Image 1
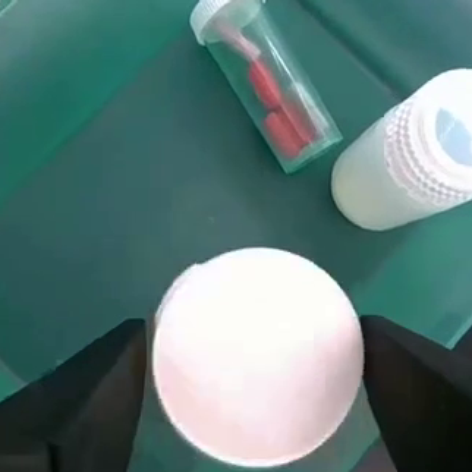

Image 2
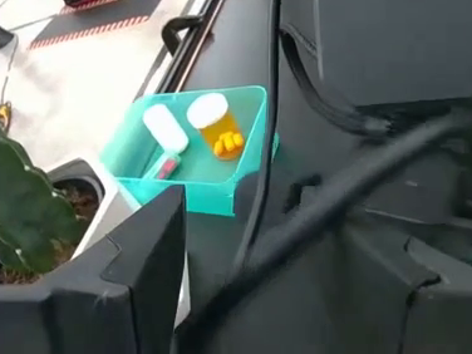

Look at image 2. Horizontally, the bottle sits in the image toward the left.
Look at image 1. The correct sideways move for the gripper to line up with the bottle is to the right.
